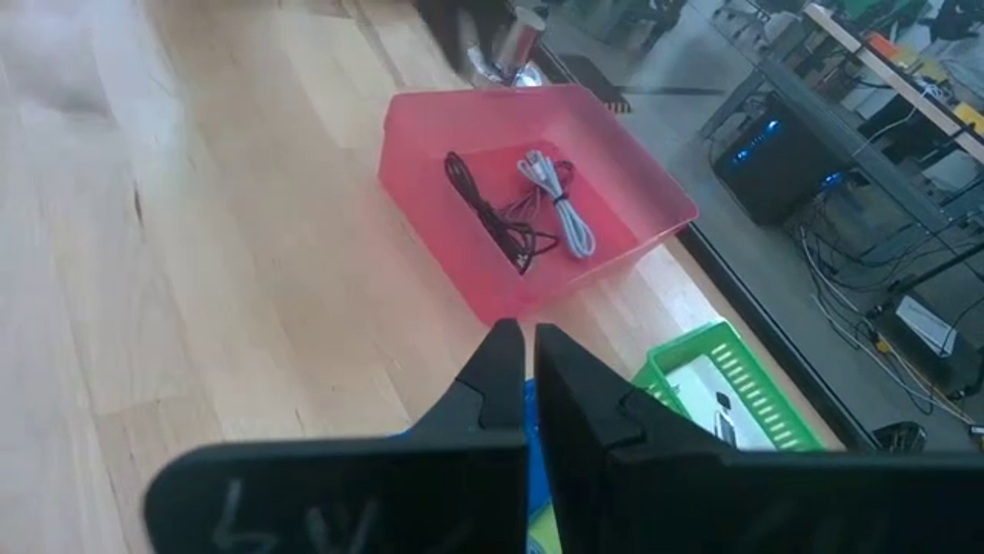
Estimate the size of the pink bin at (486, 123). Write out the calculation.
Actual span ≈ 19.5 cm
Edges: (466, 91), (595, 274)
Span in pixels = √((595 − 466)² + (274 − 91)²) = 224 px
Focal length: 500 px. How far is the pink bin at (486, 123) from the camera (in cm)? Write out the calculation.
Distance from the camera = focal length × actual span ÷ span in pixels = 500 × 19.5 ÷ 224 = 43.5 cm
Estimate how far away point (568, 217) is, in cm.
45.7
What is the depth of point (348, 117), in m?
0.434
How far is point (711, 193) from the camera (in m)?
2.857
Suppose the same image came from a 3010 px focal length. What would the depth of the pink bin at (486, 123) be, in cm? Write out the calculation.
Distance from the camera = focal length × actual span ÷ span in pixels = 3010 × 19.5 ÷ 224 = 262.0 cm
